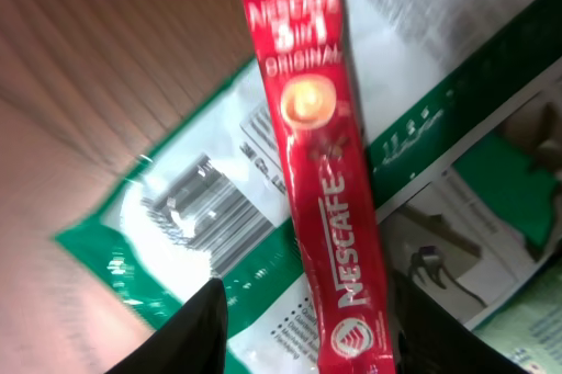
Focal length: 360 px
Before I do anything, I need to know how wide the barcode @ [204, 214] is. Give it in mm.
35 millimeters

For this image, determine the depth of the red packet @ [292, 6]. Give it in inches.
4.5 inches

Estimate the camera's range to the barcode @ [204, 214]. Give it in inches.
5.0 inches

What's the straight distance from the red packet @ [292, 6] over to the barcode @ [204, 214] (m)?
0.077 meters

